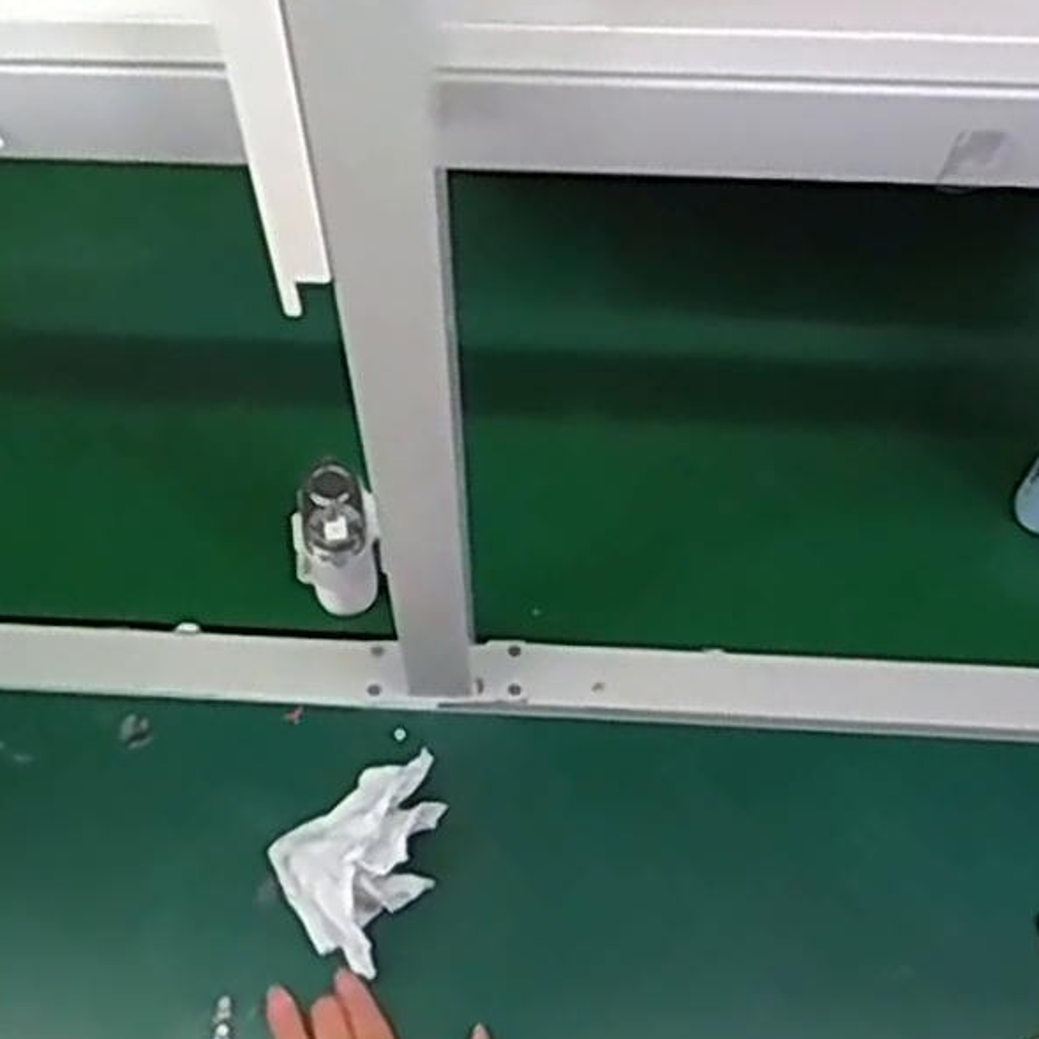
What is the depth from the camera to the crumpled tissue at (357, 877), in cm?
69.0
